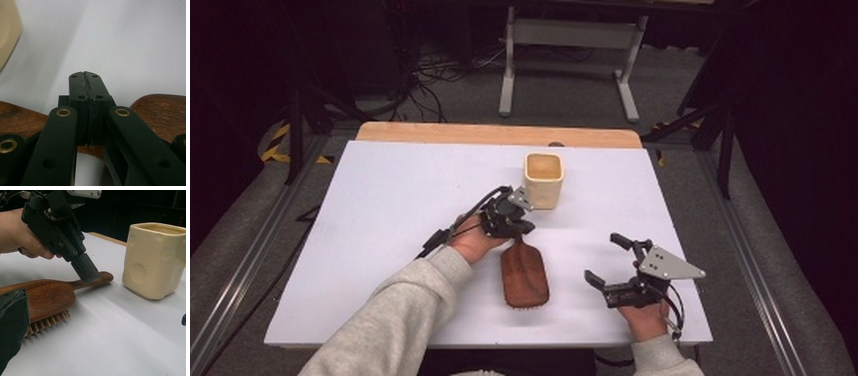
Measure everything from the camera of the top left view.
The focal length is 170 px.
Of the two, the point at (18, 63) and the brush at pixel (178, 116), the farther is the point at (18, 63).
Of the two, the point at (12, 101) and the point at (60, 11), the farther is the point at (60, 11).
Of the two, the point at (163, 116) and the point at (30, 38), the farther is the point at (30, 38).
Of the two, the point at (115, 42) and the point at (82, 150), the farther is the point at (115, 42).
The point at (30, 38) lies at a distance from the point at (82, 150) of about 4.8 inches.
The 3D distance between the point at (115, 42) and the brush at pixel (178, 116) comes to 3.7 inches.
